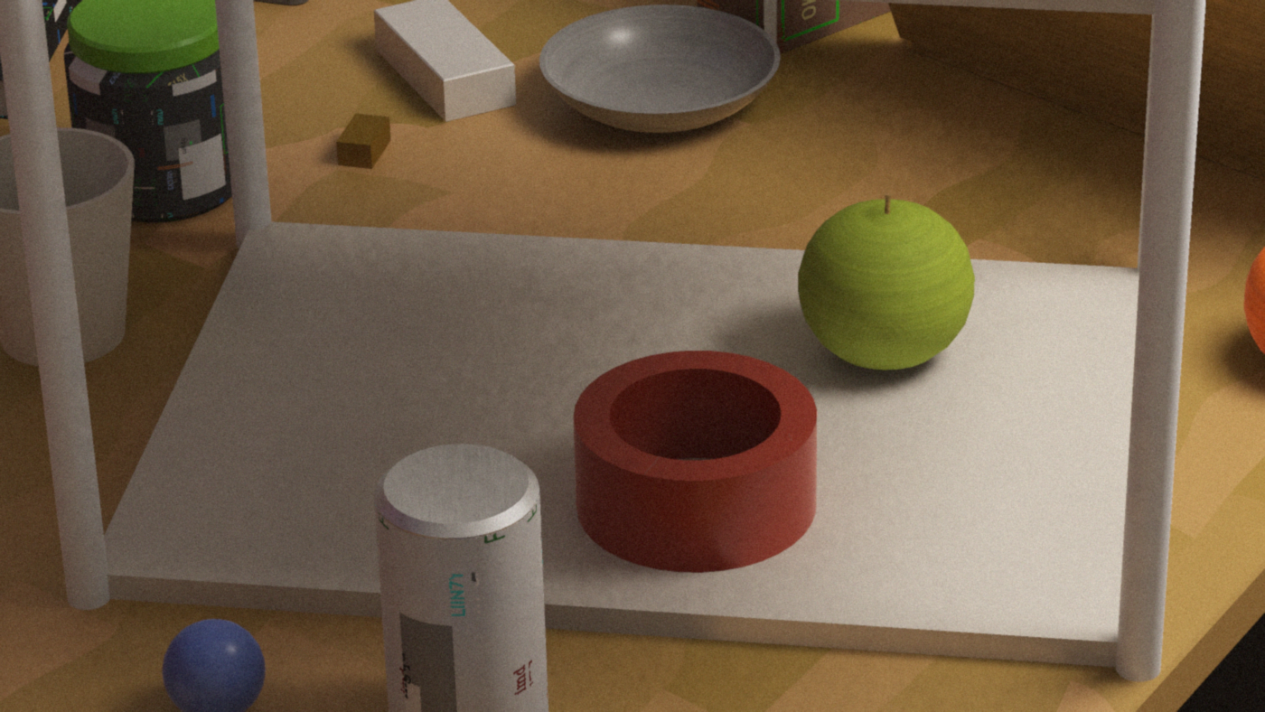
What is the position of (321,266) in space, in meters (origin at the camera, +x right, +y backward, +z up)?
(-0.156, -1.833, 0.045)

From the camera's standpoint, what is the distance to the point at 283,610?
160.1 cm

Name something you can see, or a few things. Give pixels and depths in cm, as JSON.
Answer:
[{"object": "jar", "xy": [154, 98], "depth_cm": 185.7}]

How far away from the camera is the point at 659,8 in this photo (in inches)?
80.27

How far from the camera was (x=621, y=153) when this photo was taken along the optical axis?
1.96 metres

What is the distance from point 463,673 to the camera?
4.827 feet

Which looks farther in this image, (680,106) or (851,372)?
(680,106)

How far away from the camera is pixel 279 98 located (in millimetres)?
2017

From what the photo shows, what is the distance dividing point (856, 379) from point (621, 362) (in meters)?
0.11

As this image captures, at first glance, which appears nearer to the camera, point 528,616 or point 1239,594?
point 528,616

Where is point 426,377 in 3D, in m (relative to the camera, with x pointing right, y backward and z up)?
(-0.098, -1.740, -0.010)

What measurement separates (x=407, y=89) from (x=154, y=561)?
483mm

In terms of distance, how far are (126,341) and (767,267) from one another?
0.32m

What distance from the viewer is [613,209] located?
1903mm

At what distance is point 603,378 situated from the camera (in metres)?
1.65

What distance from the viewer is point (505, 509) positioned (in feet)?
4.75

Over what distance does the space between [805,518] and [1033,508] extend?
4.09 inches

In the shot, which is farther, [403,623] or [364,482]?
[364,482]
